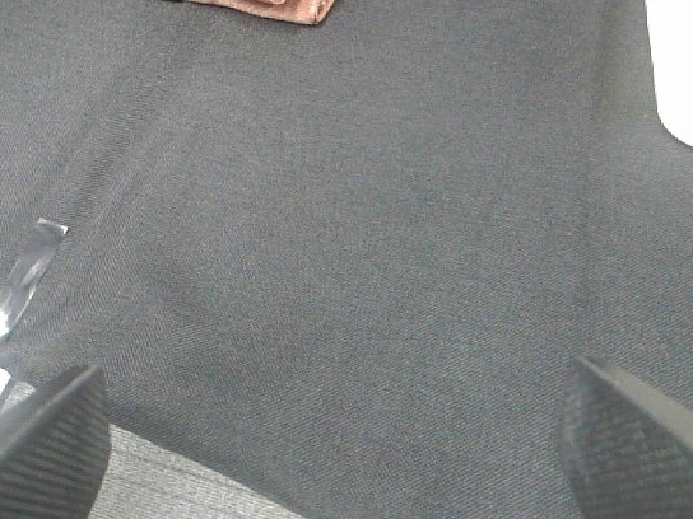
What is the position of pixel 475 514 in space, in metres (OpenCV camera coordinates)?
(0.061, 0.121, 0.309)

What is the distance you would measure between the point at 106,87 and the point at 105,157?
66 millimetres

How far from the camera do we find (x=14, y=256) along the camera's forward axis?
0.390 metres

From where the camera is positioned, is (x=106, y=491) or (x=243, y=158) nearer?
(x=106, y=491)

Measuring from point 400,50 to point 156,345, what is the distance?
0.271 meters

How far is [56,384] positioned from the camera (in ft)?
0.345

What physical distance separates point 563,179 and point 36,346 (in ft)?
1.079

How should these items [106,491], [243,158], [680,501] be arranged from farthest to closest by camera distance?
[243,158]
[106,491]
[680,501]

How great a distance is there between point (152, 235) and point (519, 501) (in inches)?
10.02

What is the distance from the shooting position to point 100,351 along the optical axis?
1.173ft

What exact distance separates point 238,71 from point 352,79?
0.083m

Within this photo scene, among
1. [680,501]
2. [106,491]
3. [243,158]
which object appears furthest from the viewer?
[243,158]

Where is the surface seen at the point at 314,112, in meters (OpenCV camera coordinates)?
(-0.023, -0.102, 0.439)

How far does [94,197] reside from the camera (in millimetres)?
409

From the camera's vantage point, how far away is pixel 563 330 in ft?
1.158

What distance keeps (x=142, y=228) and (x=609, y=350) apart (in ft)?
0.920

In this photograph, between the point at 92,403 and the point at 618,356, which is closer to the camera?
the point at 92,403

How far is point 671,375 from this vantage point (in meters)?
0.339

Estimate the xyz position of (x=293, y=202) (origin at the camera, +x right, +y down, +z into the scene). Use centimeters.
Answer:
(-3.4, -3.6, 40.3)

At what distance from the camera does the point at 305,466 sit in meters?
0.322

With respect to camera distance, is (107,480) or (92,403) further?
(107,480)

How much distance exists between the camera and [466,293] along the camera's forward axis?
0.366 m

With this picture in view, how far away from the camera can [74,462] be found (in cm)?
10.4
